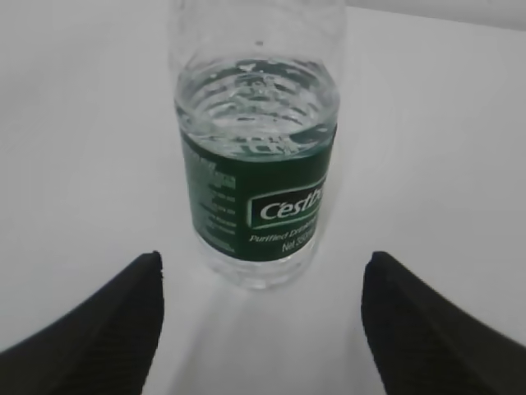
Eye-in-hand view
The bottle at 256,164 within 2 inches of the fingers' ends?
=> yep
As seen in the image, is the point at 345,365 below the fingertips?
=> yep
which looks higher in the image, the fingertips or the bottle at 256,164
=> the bottle at 256,164
